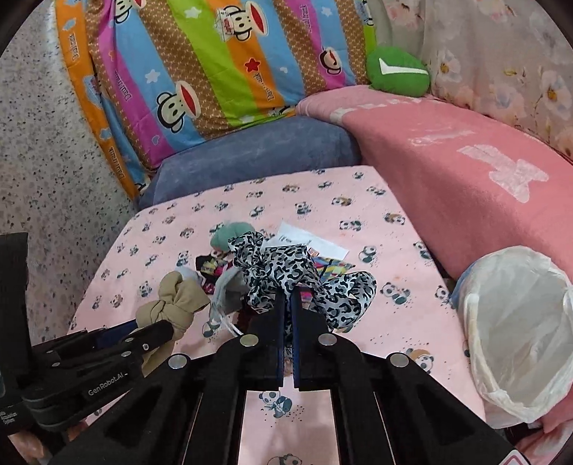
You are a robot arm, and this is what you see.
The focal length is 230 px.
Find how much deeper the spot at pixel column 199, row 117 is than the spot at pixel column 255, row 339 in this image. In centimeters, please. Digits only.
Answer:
76.8
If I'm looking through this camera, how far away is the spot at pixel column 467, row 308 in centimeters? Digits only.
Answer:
18.9
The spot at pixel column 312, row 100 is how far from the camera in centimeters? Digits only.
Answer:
93.8
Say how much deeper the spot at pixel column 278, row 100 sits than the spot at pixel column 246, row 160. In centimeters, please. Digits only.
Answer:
25.5
